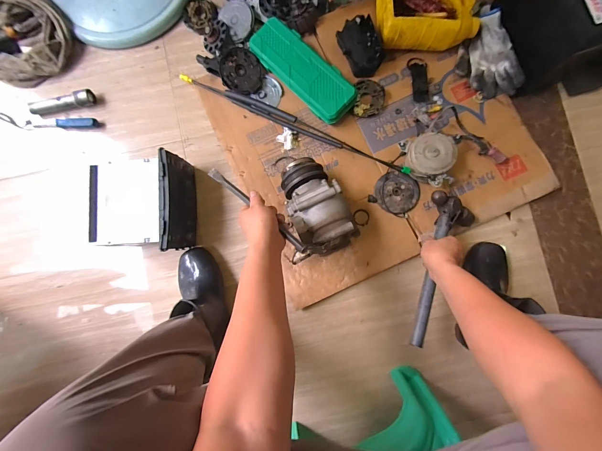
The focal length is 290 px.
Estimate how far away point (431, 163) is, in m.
0.632
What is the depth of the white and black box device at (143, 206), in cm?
65.6
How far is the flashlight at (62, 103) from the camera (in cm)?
73.4
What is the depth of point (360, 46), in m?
0.658
